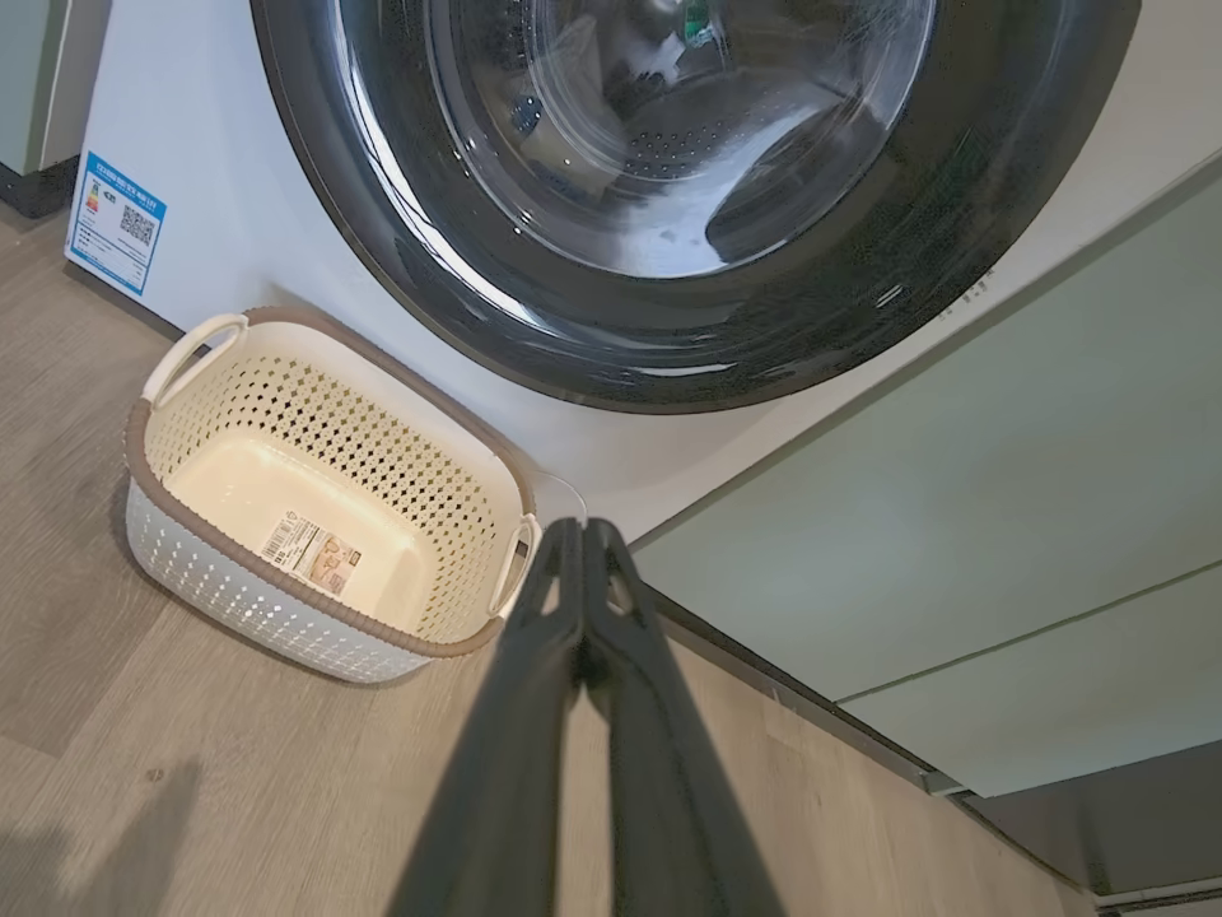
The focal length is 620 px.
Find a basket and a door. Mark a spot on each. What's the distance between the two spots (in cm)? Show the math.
Basket: pixel (281, 432), depth ~ 60.1 cm
Door: pixel (663, 345), depth ~ 47.1 cm
Difference in the image plane ~ 35.8 cm
Depth difference = 60.1 - 47.1 = 13.0 cm
Straight-line distance = sqrt(difference in the image plane**2 + depth difference**2) = sqrt(35.8**2 + 13.0**2) = 38.1 cm
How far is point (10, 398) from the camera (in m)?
0.493
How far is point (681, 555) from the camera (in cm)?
69.0
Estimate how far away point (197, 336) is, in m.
0.446
